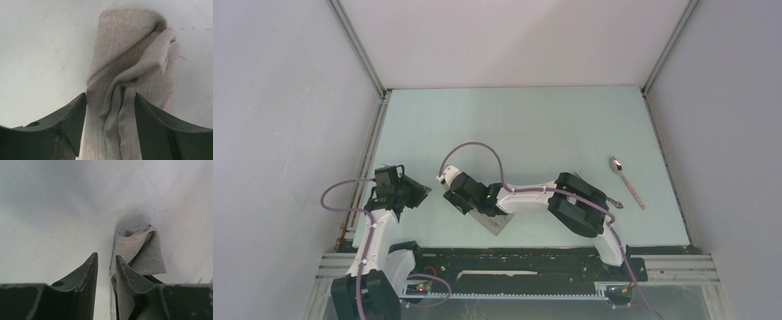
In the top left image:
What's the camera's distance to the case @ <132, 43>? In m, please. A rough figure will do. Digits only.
0.14

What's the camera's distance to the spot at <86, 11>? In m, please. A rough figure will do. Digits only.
0.16

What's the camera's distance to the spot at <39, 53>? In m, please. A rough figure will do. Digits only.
0.16

